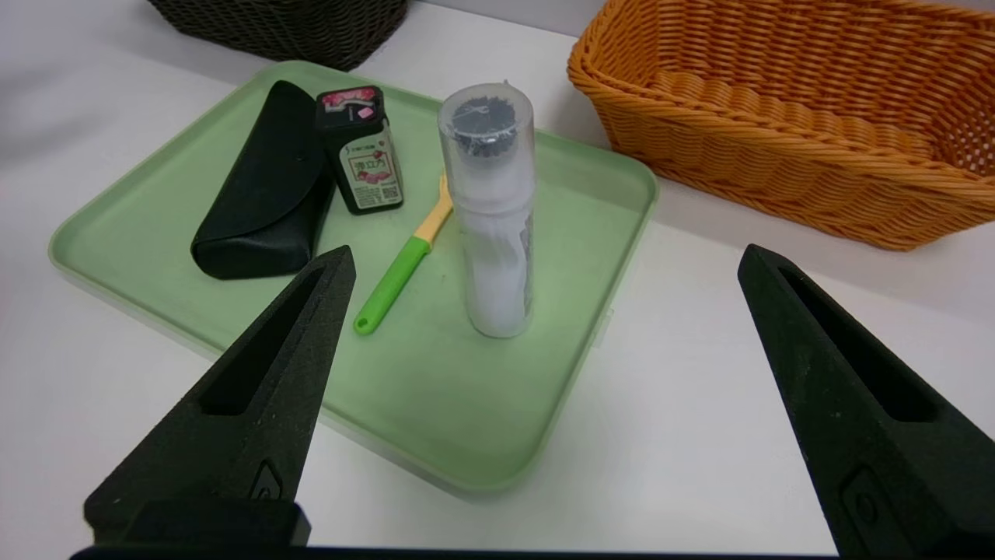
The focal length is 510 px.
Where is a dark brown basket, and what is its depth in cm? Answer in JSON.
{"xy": [326, 32], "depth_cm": 43.3}
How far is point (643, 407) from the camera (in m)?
0.28
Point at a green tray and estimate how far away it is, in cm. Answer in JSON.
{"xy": [451, 395], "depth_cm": 29.1}
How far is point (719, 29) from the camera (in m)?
0.42
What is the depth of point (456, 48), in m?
0.50
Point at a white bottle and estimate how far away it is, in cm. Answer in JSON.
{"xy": [485, 113], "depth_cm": 19.5}
